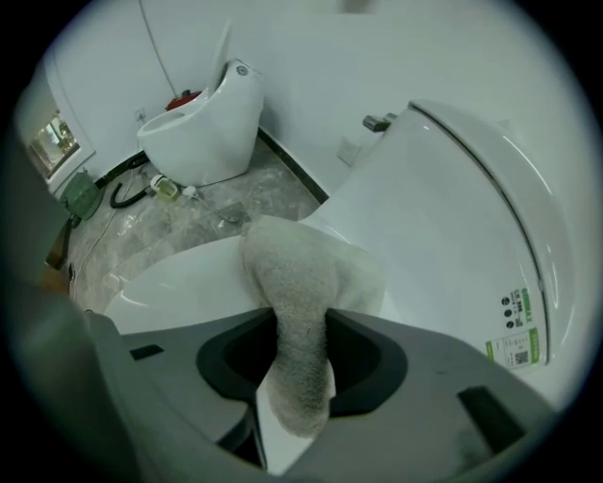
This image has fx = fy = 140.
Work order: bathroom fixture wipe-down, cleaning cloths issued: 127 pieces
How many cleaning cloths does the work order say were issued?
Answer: 127 pieces
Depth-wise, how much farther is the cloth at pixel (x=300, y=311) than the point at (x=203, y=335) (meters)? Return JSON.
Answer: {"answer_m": 0.040}
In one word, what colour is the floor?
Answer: Grey
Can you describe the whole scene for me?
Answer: A gripper is holding a light-coloured cloth over a shiny white toilet that has a label with a green edge on it. Behind it, another white toilet with its lid raised stands against a pale wall. The floor is grey and tiled, with a dark hose and a green container off to the left.
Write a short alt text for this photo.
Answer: A gripper holds a pale cloth over a glossy white toilet, with another white toilet in the background.
